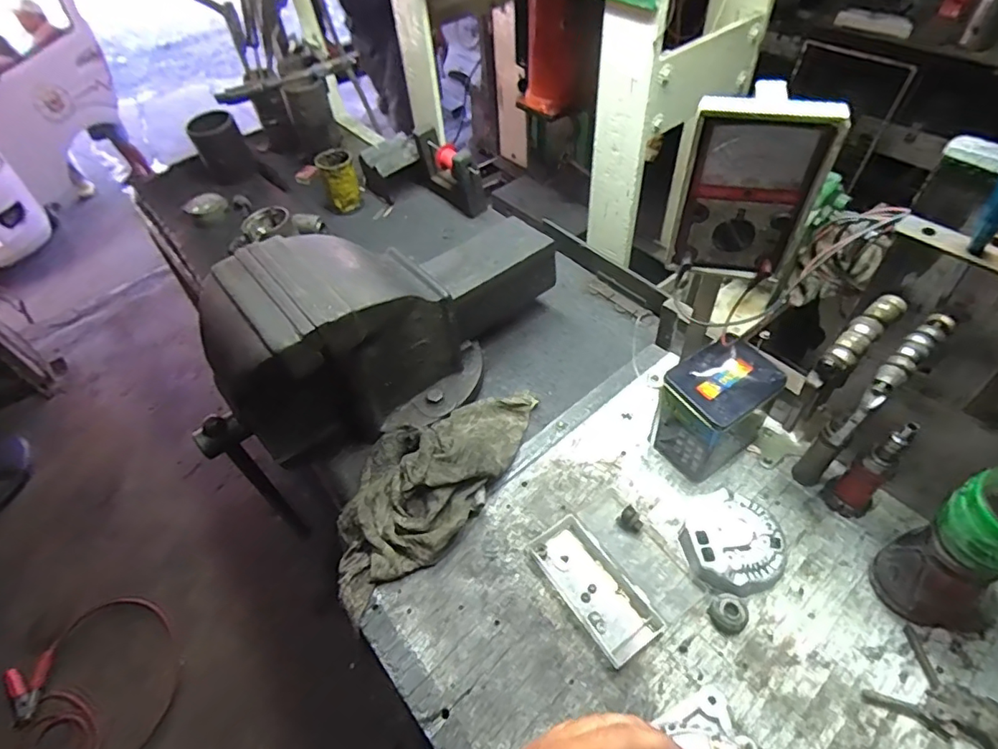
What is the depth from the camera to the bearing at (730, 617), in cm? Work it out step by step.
Opposite edges: (706, 612), (749, 612)
Physical size across the view ≈ 4.6 cm
Size in pixels = 749 − 706 = 43 px
Focal length ≈ 530 px
Depth = focal length × physical size ÷ size in pixels = 530 × 4.6 ÷ 43 = 56.7 cm
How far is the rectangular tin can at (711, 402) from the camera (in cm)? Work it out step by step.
Opposite edges: (761, 352), (663, 456)
Physical size across the view ≈ 18.1 cm
Size in pixels = √((761 − 663)² + (456 − 352)²) = 143 px
Depth = focal length × physical size ÷ size in pixels = 530 × 18.1 ÷ 143 = 67.1 cm
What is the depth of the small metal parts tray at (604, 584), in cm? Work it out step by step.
Opposite edges: (550, 528), (643, 649)
Physical size across the view ≈ 17.3 cm
Size in pixels = √((643 − 550)² + (649 − 528)²) = 153 px
Depth = focal length × physical size ÷ size in pixels = 530 × 17.3 ÷ 153 = 59.9 cm
